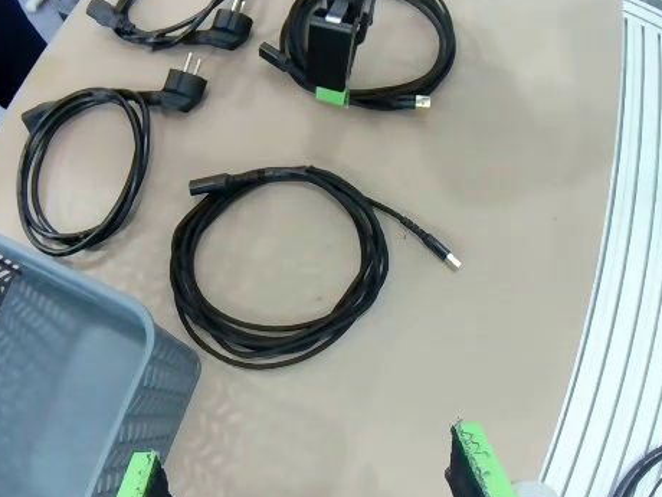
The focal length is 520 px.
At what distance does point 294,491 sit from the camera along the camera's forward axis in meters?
0.354

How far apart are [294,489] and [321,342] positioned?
113 millimetres

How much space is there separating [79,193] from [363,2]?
11.80 inches

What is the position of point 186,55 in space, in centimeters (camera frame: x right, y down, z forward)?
(-13.9, -19.2, 47.7)

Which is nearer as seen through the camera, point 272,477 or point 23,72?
point 272,477

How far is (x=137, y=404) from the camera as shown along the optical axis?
0.268m

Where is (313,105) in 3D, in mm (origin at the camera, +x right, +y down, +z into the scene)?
(-15, -126, 451)

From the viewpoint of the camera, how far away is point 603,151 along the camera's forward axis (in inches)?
16.90

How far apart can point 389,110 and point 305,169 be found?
9.7 cm

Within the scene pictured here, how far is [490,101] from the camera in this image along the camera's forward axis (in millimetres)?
447

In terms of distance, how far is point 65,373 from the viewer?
383 millimetres

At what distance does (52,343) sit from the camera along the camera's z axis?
391mm

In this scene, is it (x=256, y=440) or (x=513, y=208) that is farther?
(x=513, y=208)

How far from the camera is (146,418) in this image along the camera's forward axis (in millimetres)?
291

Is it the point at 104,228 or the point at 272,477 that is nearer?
the point at 272,477

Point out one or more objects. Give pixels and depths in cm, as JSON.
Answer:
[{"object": "pale ribbed strip", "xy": [636, 297], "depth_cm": 53.6}]

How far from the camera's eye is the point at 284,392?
377 mm

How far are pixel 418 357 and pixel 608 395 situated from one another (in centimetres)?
28.5
